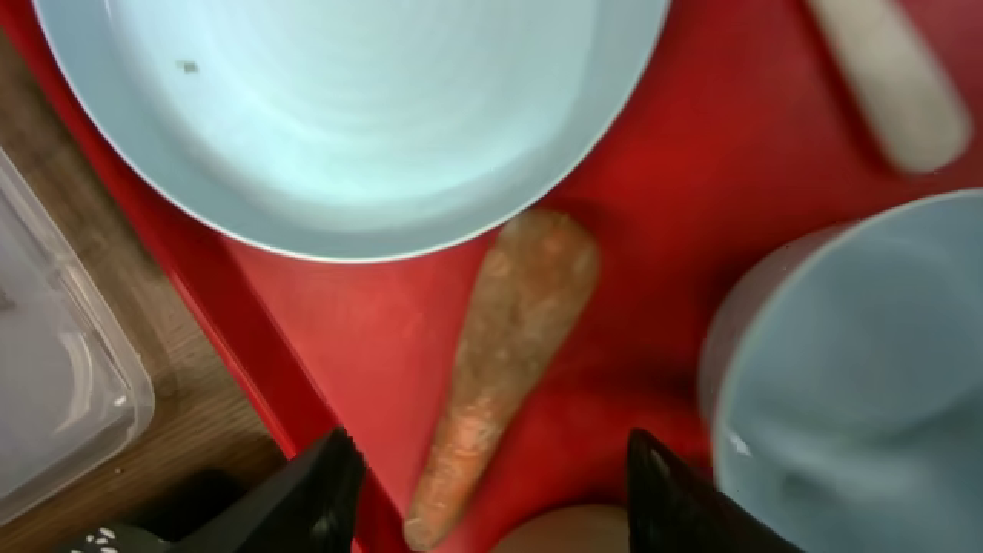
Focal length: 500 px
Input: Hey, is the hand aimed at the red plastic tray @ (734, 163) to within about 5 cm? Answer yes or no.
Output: no
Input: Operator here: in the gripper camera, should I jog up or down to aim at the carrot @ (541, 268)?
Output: up
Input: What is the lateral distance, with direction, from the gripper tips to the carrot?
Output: right: 1.5 cm
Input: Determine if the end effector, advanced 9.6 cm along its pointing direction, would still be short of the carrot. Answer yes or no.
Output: no
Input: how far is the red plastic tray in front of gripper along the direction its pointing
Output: around 9.1 cm
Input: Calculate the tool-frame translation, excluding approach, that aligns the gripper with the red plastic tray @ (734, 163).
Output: right: 8.0 cm, up: 3.5 cm
